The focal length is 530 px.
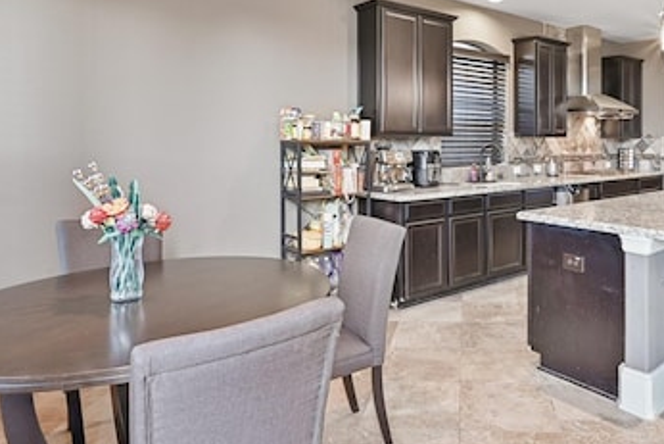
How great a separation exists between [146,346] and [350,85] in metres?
3.54

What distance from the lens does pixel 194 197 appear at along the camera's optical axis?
381 centimetres

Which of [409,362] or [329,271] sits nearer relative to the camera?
[409,362]

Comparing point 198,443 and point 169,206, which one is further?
point 169,206

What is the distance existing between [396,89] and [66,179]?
7.69 feet

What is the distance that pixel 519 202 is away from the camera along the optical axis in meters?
4.76

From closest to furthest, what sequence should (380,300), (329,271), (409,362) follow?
1. (380,300)
2. (409,362)
3. (329,271)

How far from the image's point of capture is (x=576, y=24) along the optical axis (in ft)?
18.2

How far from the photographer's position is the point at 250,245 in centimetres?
408

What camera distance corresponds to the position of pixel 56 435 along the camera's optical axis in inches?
112

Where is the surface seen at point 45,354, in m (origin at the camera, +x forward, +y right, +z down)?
(1.62, -0.71, 0.32)

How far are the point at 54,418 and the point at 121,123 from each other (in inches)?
62.9

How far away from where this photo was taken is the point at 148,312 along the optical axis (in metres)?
1.93

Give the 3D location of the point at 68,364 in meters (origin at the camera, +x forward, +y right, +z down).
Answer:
(1.54, -0.62, 0.33)

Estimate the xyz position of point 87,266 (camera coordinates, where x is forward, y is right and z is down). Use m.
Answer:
(2.76, -1.07, 0.17)

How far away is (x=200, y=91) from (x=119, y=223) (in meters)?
1.99

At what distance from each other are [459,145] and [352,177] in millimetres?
1603

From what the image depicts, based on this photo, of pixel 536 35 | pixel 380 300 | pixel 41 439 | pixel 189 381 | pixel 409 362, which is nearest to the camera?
pixel 189 381

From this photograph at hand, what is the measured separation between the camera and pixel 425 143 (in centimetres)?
492

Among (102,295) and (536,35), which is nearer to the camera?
(102,295)

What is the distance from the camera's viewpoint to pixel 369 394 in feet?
9.73

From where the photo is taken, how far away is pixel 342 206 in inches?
167

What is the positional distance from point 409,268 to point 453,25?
2.35m
